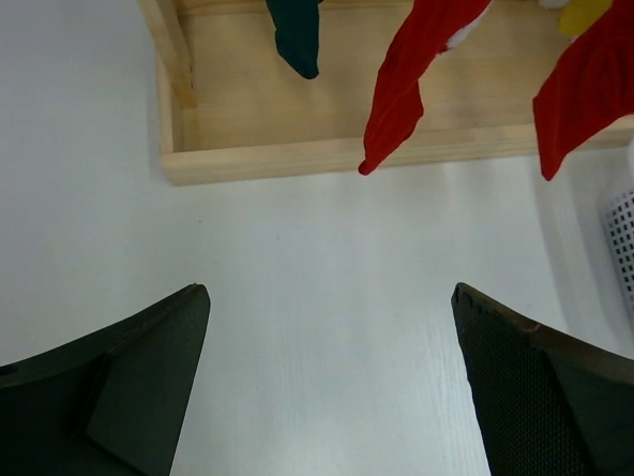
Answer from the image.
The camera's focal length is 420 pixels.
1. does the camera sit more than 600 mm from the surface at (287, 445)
No.
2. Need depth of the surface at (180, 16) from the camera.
About 511 mm.
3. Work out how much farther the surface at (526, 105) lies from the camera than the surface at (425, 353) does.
About 81 mm.
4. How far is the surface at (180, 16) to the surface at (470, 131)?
About 372 mm.
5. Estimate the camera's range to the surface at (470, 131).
About 445 mm.
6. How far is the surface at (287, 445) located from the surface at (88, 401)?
About 366 mm.
